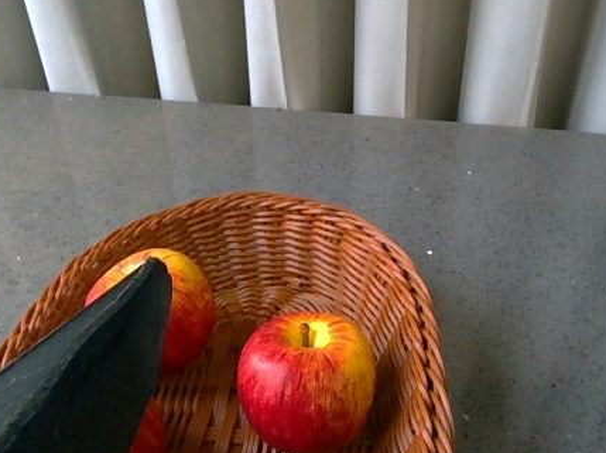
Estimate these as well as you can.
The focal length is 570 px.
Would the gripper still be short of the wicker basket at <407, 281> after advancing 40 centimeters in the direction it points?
No
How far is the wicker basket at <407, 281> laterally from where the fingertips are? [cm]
Right 3.1 centimeters
